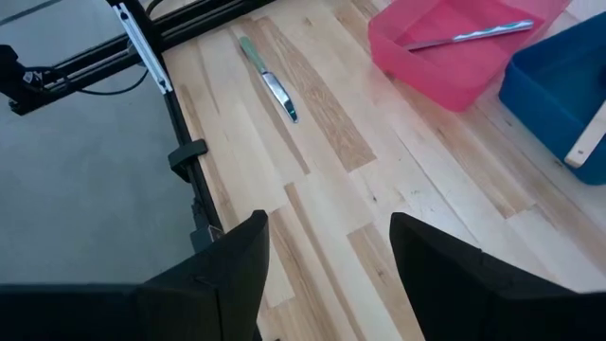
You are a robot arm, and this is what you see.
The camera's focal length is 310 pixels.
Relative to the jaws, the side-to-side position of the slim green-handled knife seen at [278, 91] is 5.6 cm to the left.
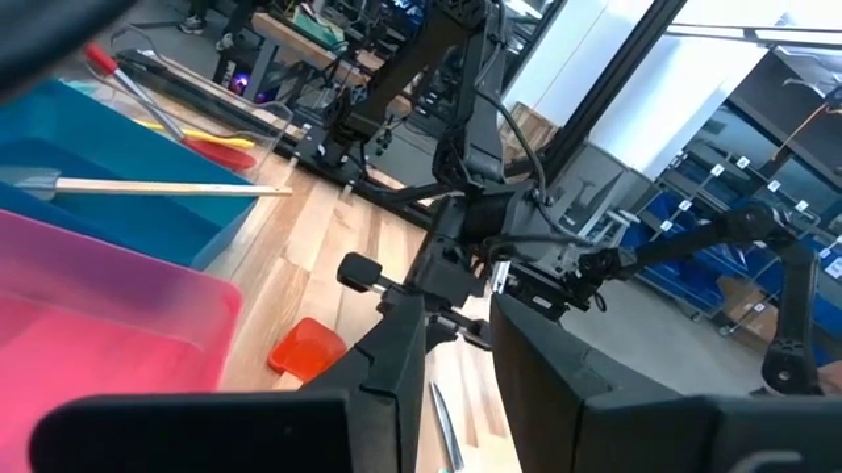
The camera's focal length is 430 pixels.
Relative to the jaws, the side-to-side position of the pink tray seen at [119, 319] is 25.7 cm to the left.
